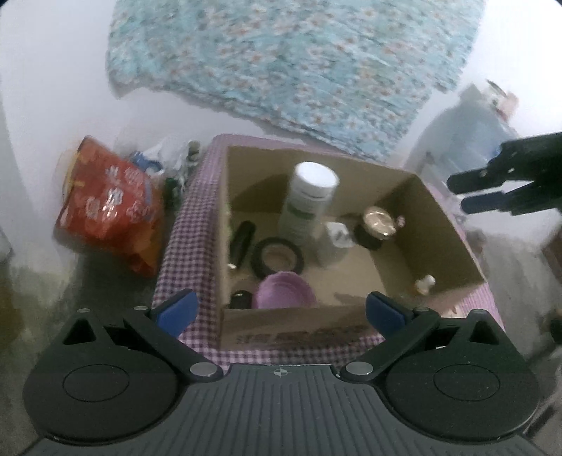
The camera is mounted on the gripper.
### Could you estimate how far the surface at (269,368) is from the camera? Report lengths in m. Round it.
It's 0.06 meters away.

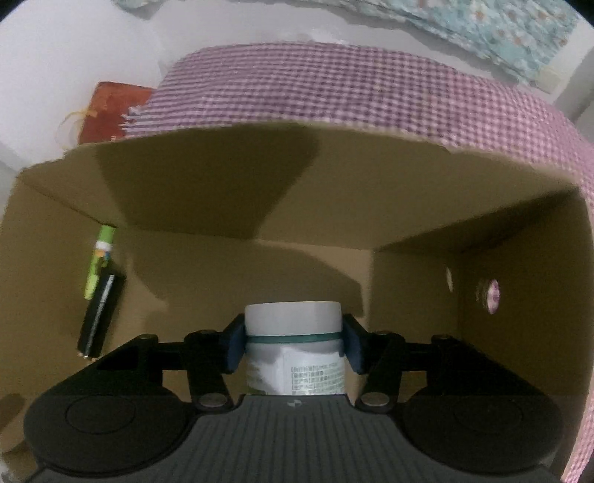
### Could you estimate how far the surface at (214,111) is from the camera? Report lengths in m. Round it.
It's 0.23 meters away.

